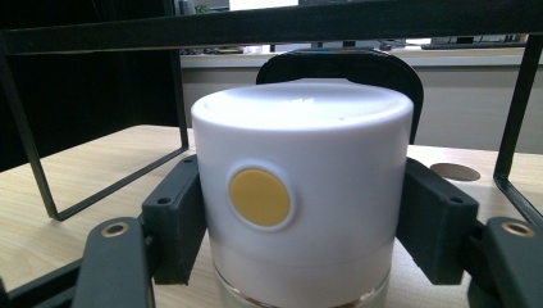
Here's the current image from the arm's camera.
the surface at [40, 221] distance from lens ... 30.7 cm
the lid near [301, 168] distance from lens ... 6.2 cm
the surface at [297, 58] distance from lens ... 66.9 cm
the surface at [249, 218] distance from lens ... 7.1 cm
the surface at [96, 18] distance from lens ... 132.4 cm
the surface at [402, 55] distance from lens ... 127.6 cm
